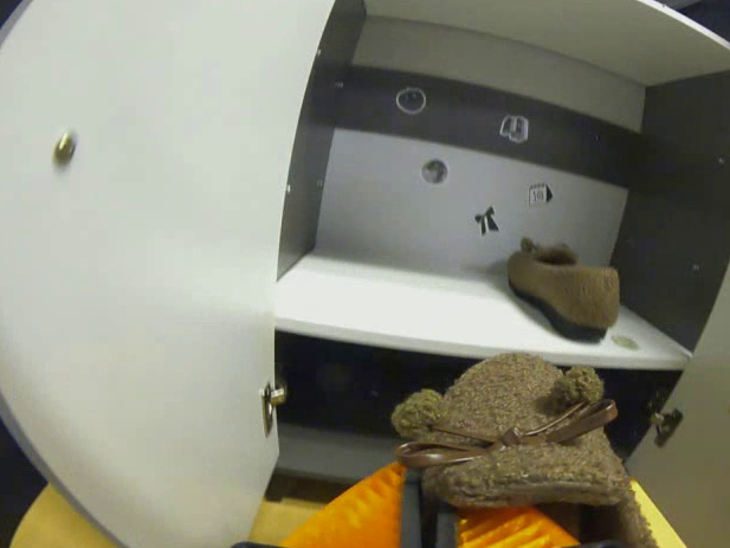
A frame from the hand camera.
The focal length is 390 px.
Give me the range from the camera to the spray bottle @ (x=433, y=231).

No spray bottle in this image.

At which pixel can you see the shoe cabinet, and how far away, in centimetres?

(x=499, y=169), 53.0 cm

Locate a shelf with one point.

(x=446, y=305)

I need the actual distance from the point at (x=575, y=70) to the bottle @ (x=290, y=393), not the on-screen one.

No bottle visible.

